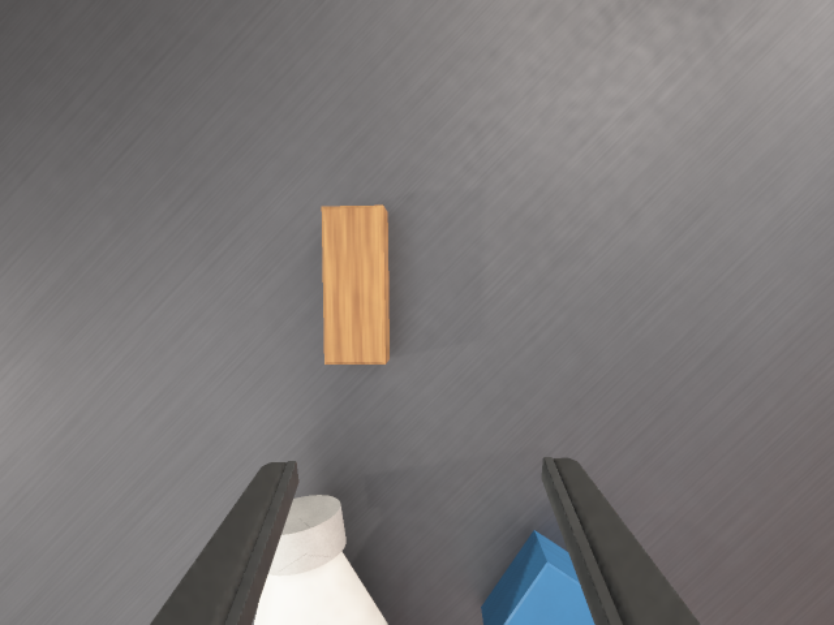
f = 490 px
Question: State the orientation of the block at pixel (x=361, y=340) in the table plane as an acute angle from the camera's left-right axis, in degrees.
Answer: 89

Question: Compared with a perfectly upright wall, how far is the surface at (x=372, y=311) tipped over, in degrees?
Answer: 90

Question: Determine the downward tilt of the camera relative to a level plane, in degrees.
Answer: 87

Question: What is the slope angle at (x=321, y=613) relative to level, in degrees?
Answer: 35

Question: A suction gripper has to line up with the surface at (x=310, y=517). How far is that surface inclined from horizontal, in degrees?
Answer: 90

